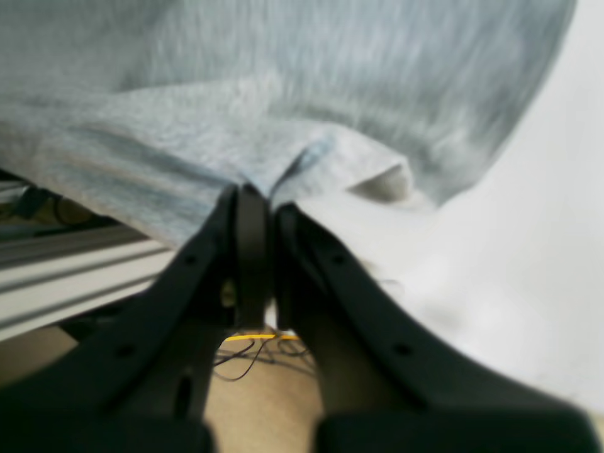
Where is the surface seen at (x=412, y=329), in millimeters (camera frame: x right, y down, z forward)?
(19, 18, 64)

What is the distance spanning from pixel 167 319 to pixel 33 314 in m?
0.268

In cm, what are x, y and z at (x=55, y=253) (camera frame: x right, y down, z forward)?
(-20.6, 2.3, 26.7)

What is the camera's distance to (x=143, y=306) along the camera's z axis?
0.065m

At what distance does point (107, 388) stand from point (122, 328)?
1.4cm

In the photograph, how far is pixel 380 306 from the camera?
0.069m

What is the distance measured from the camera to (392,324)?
6.5cm

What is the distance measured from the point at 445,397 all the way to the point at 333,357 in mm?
30

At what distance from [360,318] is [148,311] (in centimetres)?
4.0

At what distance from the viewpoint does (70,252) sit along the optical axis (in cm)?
27.6

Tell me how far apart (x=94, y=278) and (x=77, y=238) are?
1.70 inches

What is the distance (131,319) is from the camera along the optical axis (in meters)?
0.062

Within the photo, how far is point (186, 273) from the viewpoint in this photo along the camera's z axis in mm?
75

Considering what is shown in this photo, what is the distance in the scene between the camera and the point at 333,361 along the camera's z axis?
77 mm

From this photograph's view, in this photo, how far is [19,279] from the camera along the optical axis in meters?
0.235

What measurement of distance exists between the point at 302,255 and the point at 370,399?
0.038 meters

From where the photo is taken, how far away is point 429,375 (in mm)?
54

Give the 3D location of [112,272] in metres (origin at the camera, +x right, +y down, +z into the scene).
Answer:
(-0.180, 0.044, 0.310)
